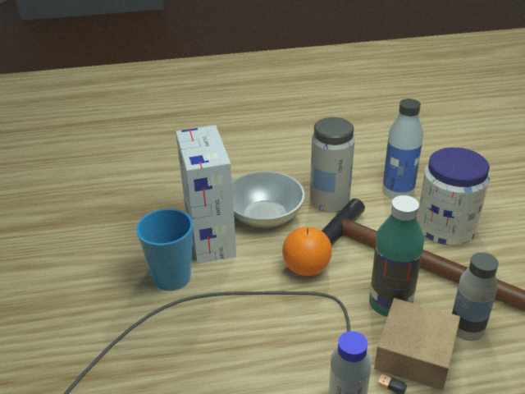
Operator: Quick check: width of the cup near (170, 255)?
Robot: I'd put it at 0.061 m.
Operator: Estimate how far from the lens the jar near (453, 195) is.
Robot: I'd estimate 0.826 m.
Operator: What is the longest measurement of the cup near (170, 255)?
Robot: Probably 0.107 m.
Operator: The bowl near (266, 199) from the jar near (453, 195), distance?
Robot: Around 0.290 m, point to point.
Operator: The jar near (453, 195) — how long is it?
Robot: Probably 0.139 m.
